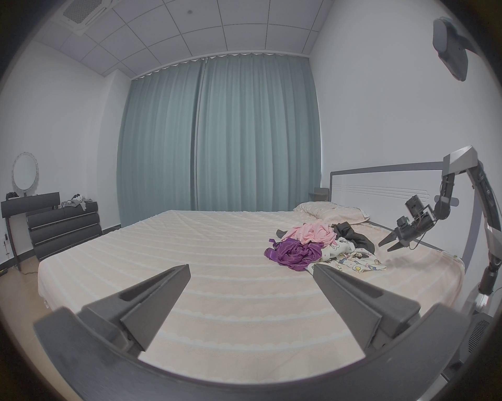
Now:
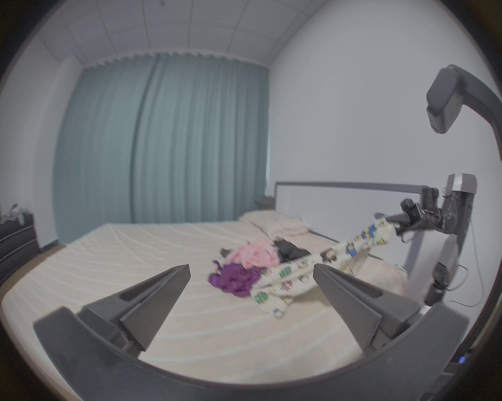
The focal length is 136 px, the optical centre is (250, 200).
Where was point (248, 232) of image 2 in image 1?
[303, 219]
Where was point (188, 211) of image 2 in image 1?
[244, 201]
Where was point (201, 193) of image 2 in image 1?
[257, 184]
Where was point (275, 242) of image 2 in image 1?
[332, 225]
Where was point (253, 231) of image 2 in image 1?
[309, 219]
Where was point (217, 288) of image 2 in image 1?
[273, 261]
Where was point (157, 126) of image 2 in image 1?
[212, 125]
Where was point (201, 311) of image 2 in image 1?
[256, 278]
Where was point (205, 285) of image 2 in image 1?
[262, 257]
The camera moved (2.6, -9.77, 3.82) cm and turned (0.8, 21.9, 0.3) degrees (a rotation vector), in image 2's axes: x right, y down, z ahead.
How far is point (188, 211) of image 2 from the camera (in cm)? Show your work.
Match in image 1: (244, 201)
Lens distortion: small
Corrected for the turn = (244, 201) rotated by (-0.8, -21.9, -0.3) degrees = (188, 203)
Parallax in y = 203 − 211 = -8 px, too small to triangulate
Estimated depth ≈ 157.5 cm
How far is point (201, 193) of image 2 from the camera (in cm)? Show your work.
Match in image 1: (257, 184)
Lens distortion: small
Corrected for the turn = (257, 184) rotated by (-0.8, -21.9, -0.3) degrees = (203, 185)
Parallax in y = 185 − 193 = -8 px, too small to triangulate
Estimated depth ≈ 162.8 cm
